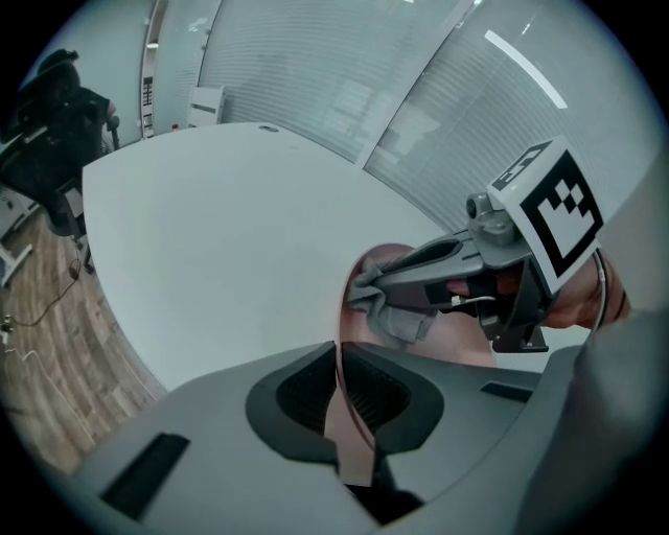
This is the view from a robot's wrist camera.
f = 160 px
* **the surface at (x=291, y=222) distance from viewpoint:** 0.186 metres
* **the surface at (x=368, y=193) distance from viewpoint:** 0.344 metres
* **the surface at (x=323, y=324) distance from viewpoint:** 0.131 metres
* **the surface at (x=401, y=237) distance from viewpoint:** 0.286 metres
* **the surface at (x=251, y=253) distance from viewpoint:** 0.139 metres
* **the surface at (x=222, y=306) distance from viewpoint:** 0.102 metres
